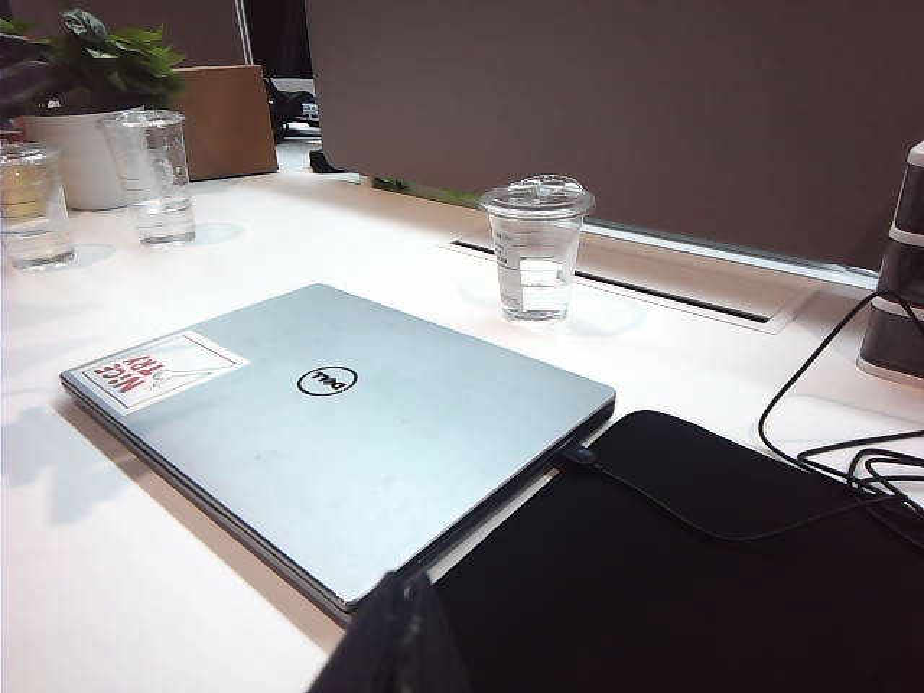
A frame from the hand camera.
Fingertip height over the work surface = 16.1 cm
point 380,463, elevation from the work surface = 1.8 cm
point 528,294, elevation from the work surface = 3.0 cm
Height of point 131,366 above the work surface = 1.9 cm
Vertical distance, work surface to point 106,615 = 0.0 cm
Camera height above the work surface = 23.7 cm
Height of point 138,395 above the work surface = 1.9 cm
